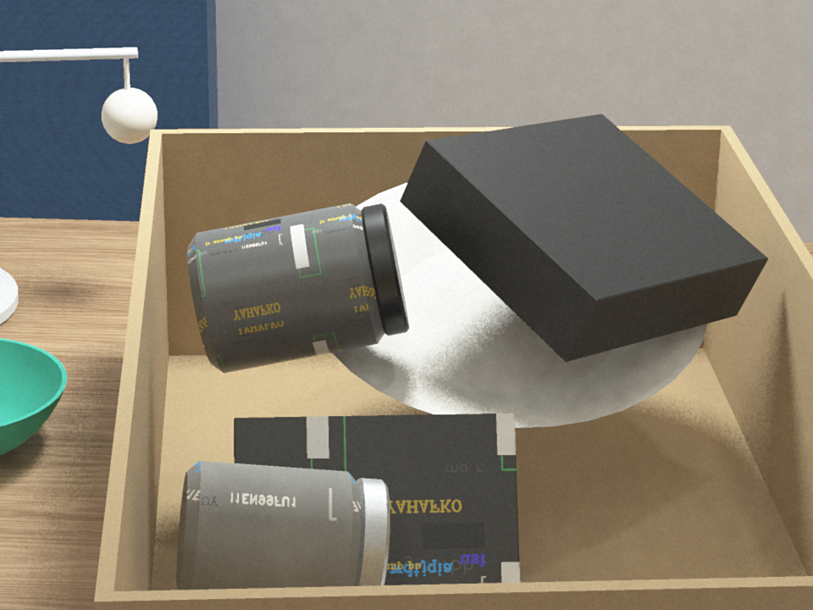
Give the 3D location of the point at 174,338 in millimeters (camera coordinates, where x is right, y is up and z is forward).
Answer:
(-164, -24, 1507)

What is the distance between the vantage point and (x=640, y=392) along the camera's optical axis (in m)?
1.264

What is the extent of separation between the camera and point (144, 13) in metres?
3.146

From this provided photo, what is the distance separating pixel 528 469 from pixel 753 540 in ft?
0.515

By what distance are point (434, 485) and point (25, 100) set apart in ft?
7.068

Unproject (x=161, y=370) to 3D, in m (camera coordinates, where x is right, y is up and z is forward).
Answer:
(-0.160, -0.043, 1.392)

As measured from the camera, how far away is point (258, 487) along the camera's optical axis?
107.5 centimetres

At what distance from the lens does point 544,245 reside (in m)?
1.215

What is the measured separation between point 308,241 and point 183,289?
286 millimetres

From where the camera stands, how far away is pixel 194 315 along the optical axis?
1501 mm

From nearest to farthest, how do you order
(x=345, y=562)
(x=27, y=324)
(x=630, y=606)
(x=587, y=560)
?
(x=630, y=606) < (x=345, y=562) < (x=587, y=560) < (x=27, y=324)

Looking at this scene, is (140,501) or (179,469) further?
(179,469)

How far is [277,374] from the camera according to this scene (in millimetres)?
1488

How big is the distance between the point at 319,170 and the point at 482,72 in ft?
6.745

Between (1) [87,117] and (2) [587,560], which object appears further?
(1) [87,117]

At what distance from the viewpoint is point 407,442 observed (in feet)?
3.869

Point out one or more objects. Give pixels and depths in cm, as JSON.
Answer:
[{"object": "box", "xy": [582, 233], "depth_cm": 124.1}, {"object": "jar", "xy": [280, 528], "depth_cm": 106.6}]

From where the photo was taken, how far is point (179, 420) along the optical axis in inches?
55.96
